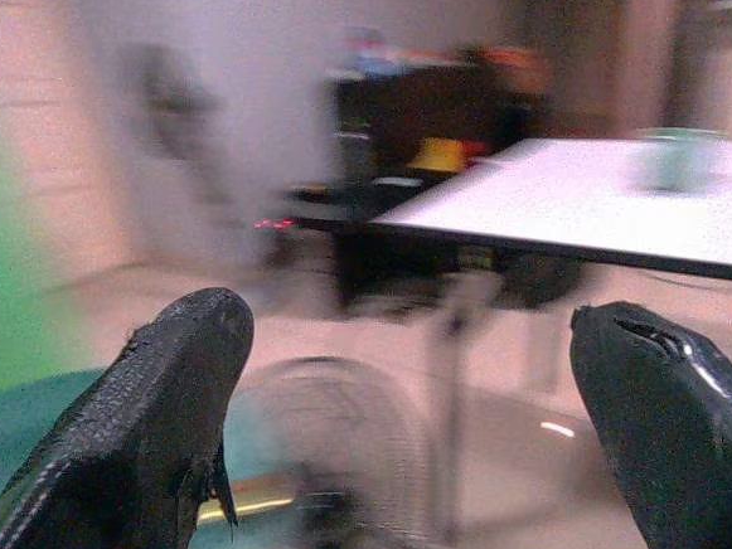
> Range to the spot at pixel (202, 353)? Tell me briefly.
Maybe 7.7 centimeters.
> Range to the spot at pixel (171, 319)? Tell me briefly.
Maybe 8.2 centimeters.
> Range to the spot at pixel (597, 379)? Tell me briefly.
Maybe 9.0 centimeters.
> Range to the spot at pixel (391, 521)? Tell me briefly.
Maybe 92.5 centimeters.
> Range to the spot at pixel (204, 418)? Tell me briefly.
Maybe 7.7 centimeters.
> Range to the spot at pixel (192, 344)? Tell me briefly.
Maybe 7.5 centimeters.
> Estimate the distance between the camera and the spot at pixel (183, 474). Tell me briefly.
7.1 centimeters.
